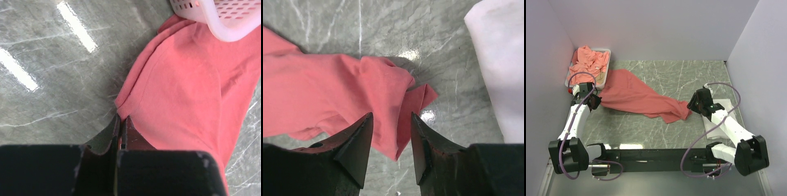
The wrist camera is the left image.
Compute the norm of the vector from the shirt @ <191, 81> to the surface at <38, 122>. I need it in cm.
Roughly 25.5 cm.
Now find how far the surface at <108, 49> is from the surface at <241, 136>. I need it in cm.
I'd say 40.5 cm.
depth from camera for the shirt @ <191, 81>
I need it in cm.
28.2 cm from the camera.
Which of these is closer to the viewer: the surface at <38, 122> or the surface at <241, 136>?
That's the surface at <38, 122>.
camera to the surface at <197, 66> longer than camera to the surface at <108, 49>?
yes
